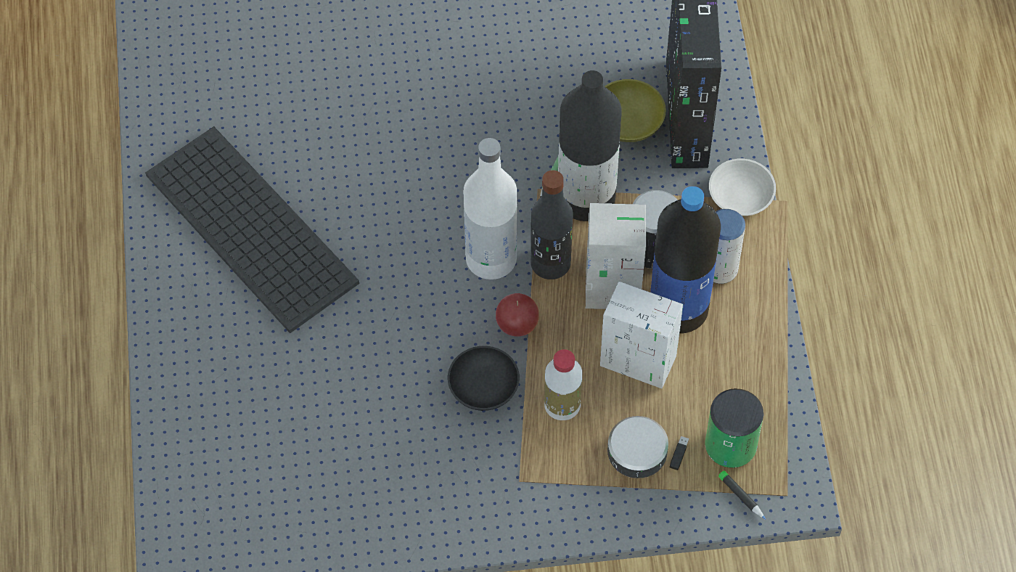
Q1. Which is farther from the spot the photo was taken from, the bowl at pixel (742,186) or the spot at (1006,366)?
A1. The farther one is the spot at (1006,366).

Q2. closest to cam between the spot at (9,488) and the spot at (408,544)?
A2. That would be the spot at (408,544).

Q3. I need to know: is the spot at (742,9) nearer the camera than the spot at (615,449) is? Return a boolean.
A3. False

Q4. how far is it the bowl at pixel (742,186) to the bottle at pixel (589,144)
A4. ~1 foot

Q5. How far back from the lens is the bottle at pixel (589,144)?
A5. Somewhere near 11 feet.

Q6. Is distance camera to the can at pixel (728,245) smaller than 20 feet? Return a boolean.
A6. True

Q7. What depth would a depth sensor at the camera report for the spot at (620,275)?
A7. The depth is 11 feet.

